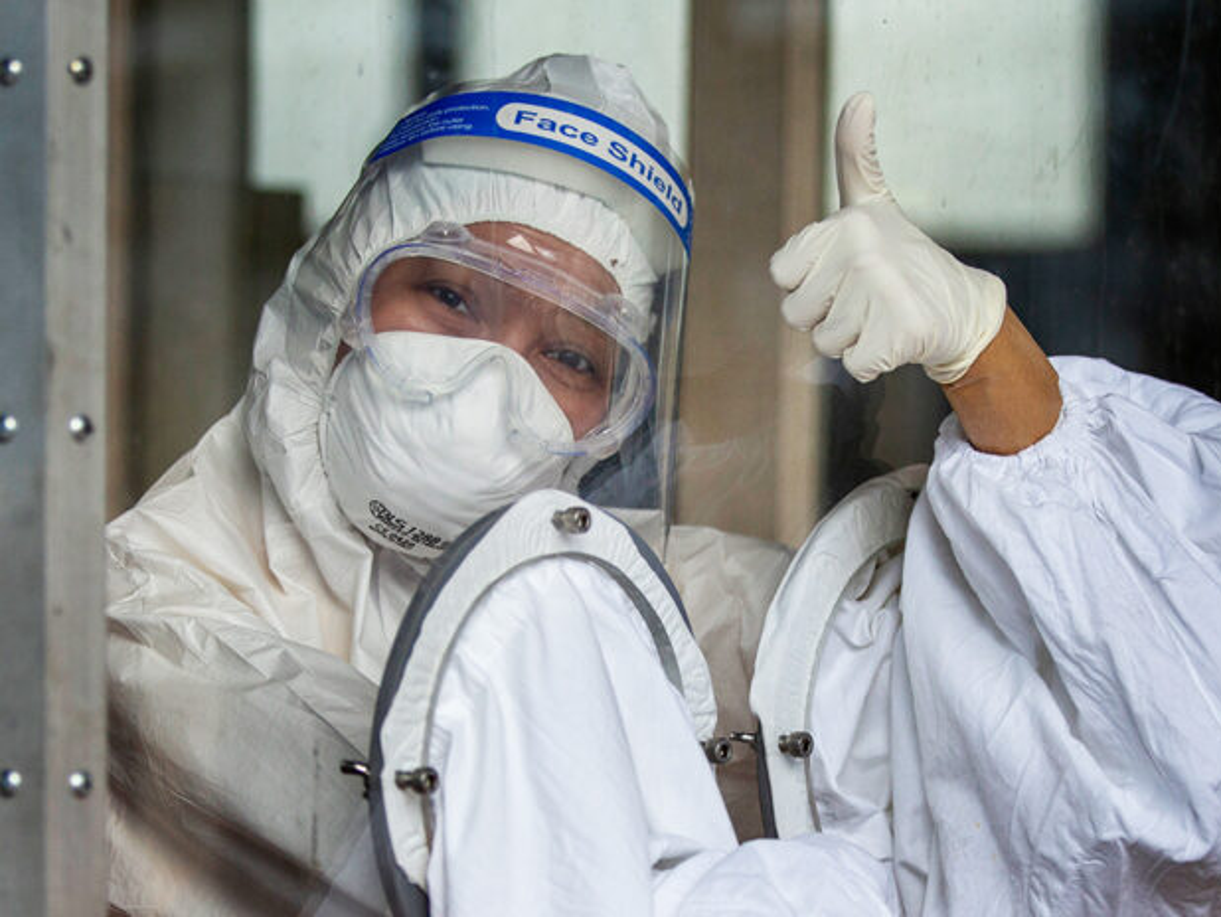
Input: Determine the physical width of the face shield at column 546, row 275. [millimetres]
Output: 193 millimetres.
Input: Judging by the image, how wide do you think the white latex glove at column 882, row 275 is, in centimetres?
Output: 8.2 centimetres.
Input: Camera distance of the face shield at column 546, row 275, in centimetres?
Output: 116.6 centimetres.
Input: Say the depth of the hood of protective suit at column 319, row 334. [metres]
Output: 1.186 metres.
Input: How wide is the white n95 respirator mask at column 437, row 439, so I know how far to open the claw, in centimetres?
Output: 12.5 centimetres.
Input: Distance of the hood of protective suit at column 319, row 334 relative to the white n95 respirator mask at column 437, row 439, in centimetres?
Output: 11.8 centimetres.
